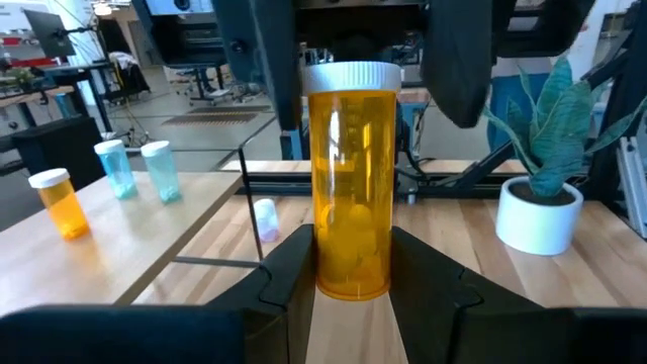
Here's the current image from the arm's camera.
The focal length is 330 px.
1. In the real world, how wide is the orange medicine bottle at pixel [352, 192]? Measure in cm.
I'd say 2.3 cm.
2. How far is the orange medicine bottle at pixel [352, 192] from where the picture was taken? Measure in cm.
About 8.9 cm.
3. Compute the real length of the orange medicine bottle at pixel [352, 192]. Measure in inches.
Approximately 2.5 in.
